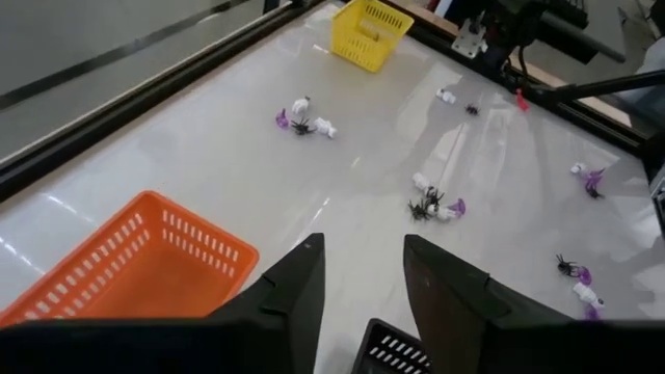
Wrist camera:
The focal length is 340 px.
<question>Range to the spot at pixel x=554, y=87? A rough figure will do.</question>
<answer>68 cm.</answer>
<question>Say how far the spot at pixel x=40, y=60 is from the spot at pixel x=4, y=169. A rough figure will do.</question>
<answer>172 cm.</answer>
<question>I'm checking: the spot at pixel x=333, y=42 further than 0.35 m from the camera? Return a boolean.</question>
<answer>True</answer>
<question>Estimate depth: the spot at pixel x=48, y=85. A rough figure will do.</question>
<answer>146 cm.</answer>
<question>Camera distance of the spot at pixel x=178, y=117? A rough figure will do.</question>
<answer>41 cm.</answer>
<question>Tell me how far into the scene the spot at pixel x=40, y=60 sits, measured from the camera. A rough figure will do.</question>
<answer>153 cm.</answer>
